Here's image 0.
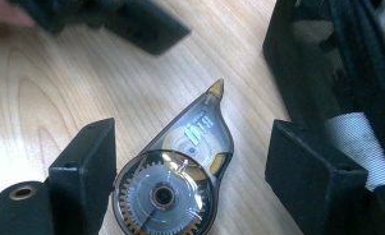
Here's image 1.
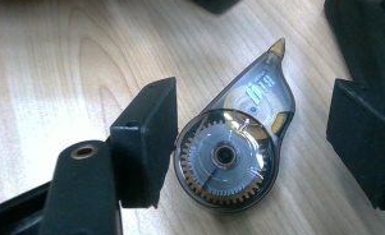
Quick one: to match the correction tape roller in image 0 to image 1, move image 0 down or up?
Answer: Up
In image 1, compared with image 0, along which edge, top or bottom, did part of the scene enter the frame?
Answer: Bottom
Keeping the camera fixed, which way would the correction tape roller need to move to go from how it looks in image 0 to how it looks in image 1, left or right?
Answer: Right
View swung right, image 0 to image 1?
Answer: No
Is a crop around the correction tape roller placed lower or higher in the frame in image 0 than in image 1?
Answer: Lower
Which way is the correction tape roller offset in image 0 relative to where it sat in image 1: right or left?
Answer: Left
